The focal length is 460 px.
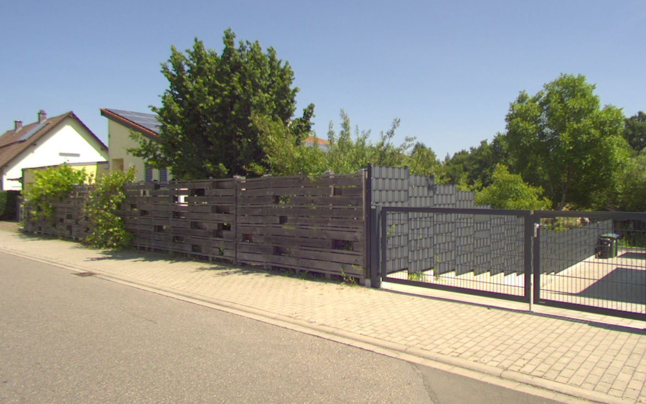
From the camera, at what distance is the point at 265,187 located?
9.32m

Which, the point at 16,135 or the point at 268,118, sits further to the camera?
the point at 16,135

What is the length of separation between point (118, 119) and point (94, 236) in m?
10.8

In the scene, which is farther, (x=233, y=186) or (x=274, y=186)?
(x=233, y=186)

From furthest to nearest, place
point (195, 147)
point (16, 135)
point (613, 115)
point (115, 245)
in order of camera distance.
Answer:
point (16, 135) → point (613, 115) → point (115, 245) → point (195, 147)

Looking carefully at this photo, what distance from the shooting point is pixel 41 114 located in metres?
44.2

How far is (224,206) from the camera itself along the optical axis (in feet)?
33.7

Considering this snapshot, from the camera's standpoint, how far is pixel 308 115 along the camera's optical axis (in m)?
11.3

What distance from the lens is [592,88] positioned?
31.7 meters

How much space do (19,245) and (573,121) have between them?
3180 centimetres

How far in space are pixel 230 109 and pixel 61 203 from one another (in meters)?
9.96

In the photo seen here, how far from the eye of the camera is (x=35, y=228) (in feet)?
63.4

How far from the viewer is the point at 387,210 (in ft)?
24.0

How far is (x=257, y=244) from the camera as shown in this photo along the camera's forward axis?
950 cm

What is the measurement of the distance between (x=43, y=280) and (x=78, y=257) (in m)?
3.55

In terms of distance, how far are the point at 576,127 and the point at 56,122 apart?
40986 mm

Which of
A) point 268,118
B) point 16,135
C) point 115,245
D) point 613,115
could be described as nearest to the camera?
point 268,118

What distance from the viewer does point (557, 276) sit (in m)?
16.0

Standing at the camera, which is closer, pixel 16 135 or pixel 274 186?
pixel 274 186

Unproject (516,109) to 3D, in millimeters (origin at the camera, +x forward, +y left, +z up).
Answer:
(33085, -14421, 6700)

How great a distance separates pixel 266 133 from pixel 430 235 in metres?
3.76

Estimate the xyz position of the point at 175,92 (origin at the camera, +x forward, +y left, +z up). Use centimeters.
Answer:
(1169, 362, 265)

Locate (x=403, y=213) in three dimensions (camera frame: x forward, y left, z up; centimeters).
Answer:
(705, -126, -17)
